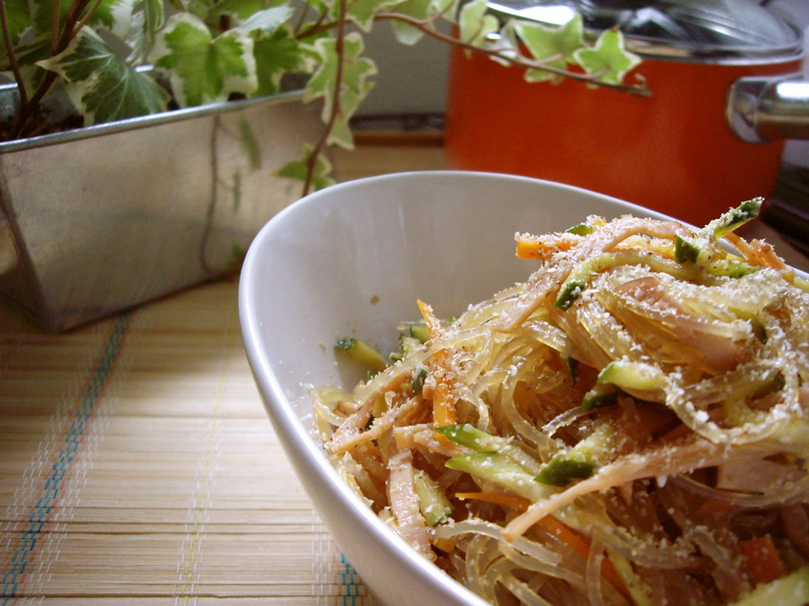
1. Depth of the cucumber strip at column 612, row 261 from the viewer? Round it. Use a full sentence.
From the viewpoint of this photo, the cucumber strip at column 612, row 261 is 27 centimetres away.
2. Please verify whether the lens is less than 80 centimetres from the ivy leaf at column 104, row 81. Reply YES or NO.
YES
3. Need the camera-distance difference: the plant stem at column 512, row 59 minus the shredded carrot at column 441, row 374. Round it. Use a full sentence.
From the camera, the plant stem at column 512, row 59 is more distant than the shredded carrot at column 441, row 374 by 15 centimetres.
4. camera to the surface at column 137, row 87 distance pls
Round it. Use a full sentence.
The z-distance from the camera to the surface at column 137, row 87 is 38 centimetres.
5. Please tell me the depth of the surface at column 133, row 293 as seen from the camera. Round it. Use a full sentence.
By my estimate, the surface at column 133, row 293 is 41 centimetres from the camera.
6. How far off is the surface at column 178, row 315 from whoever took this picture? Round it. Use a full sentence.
Relative to the camera, the surface at column 178, row 315 sits at a depth of 42 centimetres.
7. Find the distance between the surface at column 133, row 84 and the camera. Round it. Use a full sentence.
The image puts the surface at column 133, row 84 at a depth of 38 centimetres.
